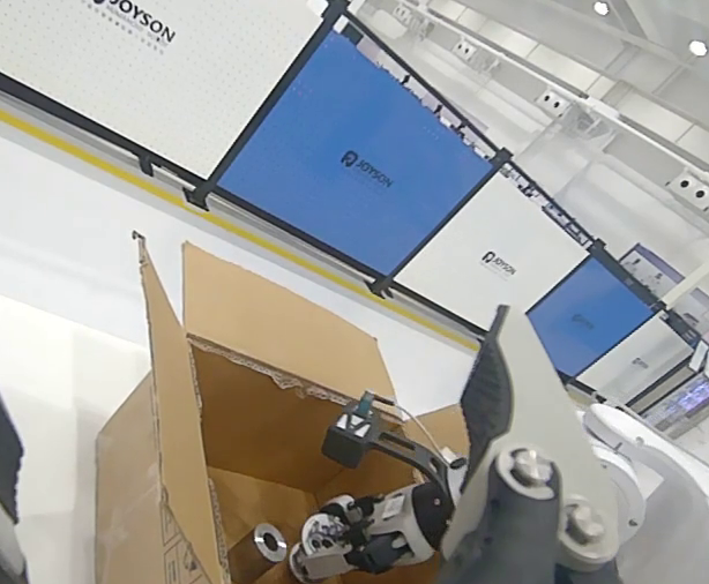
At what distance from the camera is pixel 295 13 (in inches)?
92.93

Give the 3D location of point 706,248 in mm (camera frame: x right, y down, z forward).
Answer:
(3552, -446, 6434)

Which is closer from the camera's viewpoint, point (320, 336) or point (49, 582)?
point (49, 582)

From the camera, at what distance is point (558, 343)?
5.05 metres

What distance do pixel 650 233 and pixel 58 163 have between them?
6.20 m

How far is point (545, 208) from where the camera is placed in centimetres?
387.6

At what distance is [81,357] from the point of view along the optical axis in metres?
0.57

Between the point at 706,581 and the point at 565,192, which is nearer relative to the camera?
the point at 706,581

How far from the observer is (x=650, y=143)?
6.69m

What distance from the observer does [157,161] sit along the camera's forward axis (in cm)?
251.0

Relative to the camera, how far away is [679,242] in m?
6.48

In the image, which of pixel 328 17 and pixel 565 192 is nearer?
pixel 328 17

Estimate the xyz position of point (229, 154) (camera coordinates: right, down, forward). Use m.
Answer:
(-0.603, -0.683, 2.658)

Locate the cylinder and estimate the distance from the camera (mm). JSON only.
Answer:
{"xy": [269, 541], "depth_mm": 525}

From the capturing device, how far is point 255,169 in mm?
2781

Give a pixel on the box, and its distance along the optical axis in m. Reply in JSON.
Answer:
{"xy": [166, 472], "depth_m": 0.245}

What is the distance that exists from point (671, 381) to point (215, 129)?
17.393 feet

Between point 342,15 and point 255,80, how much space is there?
1.524 feet

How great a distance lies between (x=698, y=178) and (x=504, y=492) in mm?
7449
